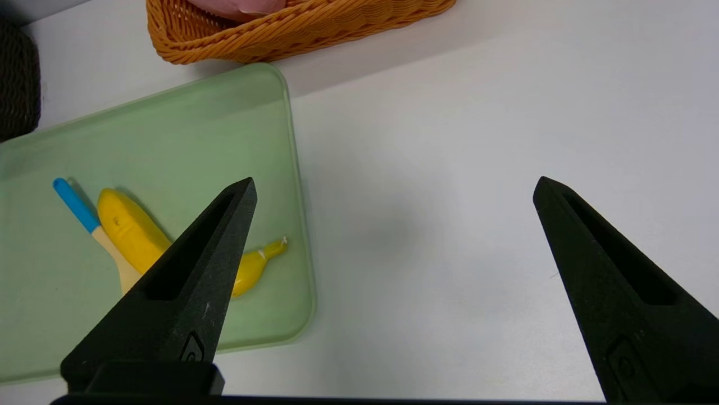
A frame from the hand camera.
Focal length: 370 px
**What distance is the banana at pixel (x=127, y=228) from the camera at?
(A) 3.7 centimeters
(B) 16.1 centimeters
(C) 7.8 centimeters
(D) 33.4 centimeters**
(D)

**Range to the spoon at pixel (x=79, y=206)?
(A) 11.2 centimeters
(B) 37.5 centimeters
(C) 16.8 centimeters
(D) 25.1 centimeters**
(B)

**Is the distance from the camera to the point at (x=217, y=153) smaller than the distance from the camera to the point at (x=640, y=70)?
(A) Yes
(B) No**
(B)

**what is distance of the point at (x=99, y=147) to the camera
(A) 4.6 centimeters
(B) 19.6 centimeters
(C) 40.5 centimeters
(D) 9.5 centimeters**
(C)

